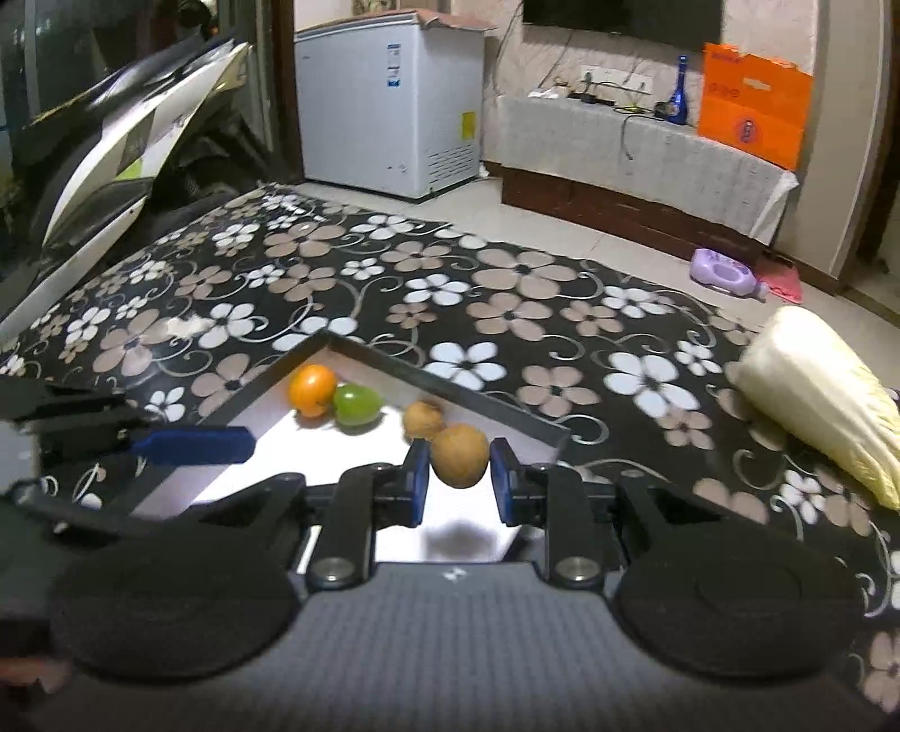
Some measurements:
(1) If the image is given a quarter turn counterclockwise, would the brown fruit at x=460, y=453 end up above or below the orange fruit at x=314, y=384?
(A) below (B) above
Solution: (B)
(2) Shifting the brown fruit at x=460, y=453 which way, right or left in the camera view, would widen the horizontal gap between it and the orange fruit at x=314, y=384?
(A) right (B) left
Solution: (A)
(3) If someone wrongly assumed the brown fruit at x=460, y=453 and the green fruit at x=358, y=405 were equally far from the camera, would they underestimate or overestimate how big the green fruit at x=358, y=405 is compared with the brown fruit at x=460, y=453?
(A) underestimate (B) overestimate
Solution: (A)
